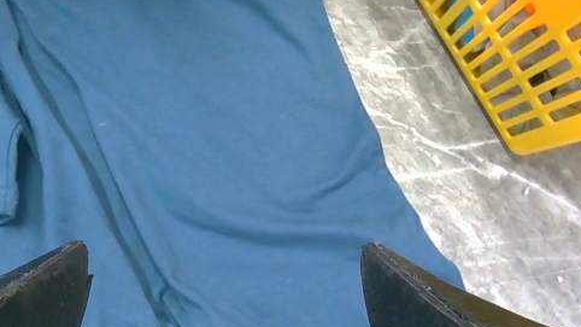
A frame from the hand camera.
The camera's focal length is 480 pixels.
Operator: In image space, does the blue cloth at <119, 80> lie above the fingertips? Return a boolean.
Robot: true
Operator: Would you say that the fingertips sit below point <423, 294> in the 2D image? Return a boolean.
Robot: false
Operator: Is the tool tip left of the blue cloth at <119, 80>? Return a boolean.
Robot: false
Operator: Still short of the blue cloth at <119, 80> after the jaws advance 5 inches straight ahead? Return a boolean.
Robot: true
